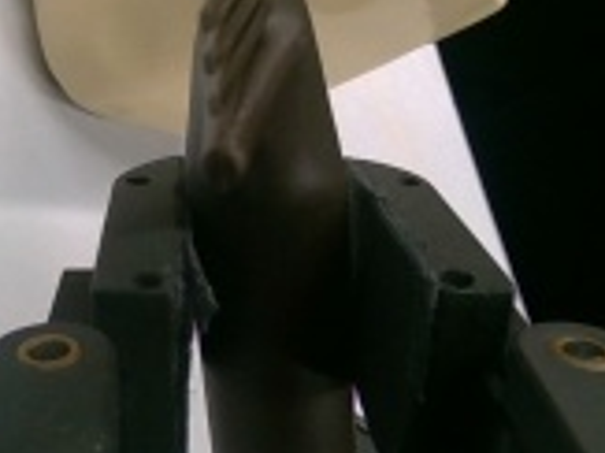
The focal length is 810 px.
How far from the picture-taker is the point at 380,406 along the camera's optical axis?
3.69 inches

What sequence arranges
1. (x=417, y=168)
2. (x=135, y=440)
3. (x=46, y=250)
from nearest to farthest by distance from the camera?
(x=135, y=440), (x=46, y=250), (x=417, y=168)

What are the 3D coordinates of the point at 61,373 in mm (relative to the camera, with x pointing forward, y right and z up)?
(69, -21, -13)

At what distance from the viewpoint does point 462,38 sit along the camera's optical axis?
49.96 inches

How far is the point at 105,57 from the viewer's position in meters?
0.208

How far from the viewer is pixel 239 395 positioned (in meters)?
0.098

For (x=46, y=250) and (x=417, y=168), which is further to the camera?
(x=417, y=168)

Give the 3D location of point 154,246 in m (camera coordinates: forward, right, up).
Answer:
(0.086, -0.016, -0.002)

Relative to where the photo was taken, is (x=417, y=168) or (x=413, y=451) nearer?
(x=413, y=451)

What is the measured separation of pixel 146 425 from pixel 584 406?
0.040 meters

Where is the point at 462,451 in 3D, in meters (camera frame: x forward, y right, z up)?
(0.089, 0.017, -0.024)

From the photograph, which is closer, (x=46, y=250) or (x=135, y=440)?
(x=135, y=440)

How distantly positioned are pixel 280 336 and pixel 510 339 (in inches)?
1.06

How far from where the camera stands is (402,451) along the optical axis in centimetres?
8.9

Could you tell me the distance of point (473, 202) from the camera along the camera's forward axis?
54.2cm

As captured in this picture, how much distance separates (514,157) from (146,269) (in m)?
1.192

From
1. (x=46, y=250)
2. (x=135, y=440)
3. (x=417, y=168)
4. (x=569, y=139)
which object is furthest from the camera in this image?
(x=569, y=139)

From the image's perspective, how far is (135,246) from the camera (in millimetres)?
86

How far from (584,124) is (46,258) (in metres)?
1.086

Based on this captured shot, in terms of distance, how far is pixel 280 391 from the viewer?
98 millimetres

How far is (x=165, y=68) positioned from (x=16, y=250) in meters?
0.061

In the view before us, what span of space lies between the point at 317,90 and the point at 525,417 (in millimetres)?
44

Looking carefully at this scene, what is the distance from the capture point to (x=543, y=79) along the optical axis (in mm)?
1208
